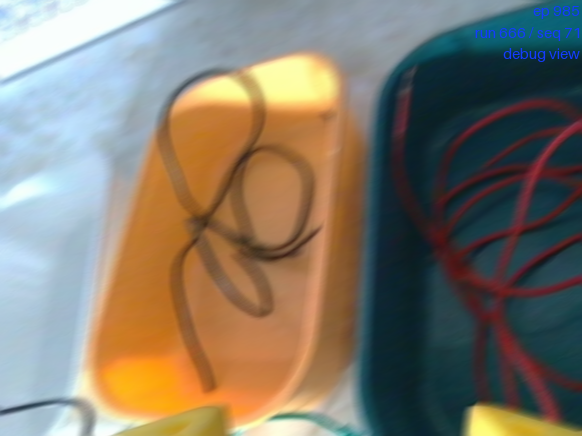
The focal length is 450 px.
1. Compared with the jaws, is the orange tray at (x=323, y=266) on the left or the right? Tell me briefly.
Left, no doubt.
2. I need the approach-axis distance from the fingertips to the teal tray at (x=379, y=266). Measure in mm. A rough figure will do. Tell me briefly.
About 131 mm along the axis.
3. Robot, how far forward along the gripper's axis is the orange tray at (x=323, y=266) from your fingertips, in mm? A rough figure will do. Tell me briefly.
Around 135 mm forward.
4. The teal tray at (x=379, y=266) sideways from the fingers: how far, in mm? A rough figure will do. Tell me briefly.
Something like 17 mm to the right.
